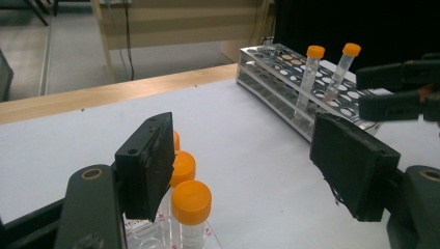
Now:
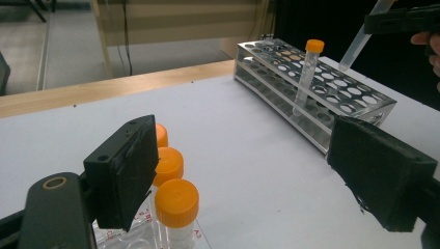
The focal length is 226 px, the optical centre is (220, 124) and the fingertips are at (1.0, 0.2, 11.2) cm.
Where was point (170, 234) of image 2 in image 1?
[184, 232]
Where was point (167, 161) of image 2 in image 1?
[181, 163]
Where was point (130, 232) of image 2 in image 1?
[142, 231]
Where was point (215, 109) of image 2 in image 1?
[219, 113]
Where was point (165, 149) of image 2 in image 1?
[178, 152]
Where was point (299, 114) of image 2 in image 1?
[300, 117]
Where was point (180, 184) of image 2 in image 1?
[193, 184]
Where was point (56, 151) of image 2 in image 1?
[66, 155]
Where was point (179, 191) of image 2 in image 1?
[193, 191]
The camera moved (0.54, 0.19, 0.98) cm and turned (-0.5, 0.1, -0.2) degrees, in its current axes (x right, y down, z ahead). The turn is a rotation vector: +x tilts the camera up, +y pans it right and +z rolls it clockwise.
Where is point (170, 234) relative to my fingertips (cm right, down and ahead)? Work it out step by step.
Match in image 1: (184, 232)
Lens distortion: small, but there's too little parallax to triangulate reliably
Estimated depth ≈ 11.3 cm
Right of the camera = (x - centre x) × depth / focal length = (170 - 220) × 11.3 / 226 = -2.5 cm
Down from the camera = (y - centre y) × depth / focal length = (234 - 124) × 11.3 / 226 = 5.5 cm
Offset = (right, down, depth) - fingertips = (-2.5, 5.5, 11.3) - (1.0, 0.2, 11.2) = (-3.5, 5.3, 0.1) cm
Between the fingers? no
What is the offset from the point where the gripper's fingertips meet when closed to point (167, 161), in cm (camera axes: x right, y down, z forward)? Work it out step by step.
Match in image 1: (181, 163)
Lens distortion: small
With the camera's turn undone = (181, 163) rotated by (0.5, -0.1, 0.2) degrees = (181, 161)
Parallax in x = 181 - 167 = 14 px
Pixels from centre = 181 - 220 = -39 px
Depth = (focal length × move right - pixels from centre × move ahead) / parallax = (226 × 0.54 - (-39) × 0.98) / 14 = (122.04 - (-38.22)) / 14 = 160.26 / 14 = 11.4 cm
Right of the camera = (x - centre x) × depth / focal length = (167 - 220) × 11.4 / 226 = -2.7 cm
Down from the camera = (y - centre y) × depth / focal length = (161 - 124) × 11.4 / 226 = 1.9 cm
Offset = (right, down, depth) - fingertips = (-2.7, 1.9, 11.4) - (1.0, 0.2, 11.2) = (-3.7, 1.7, 0.2) cm
Between the fingers? maybe
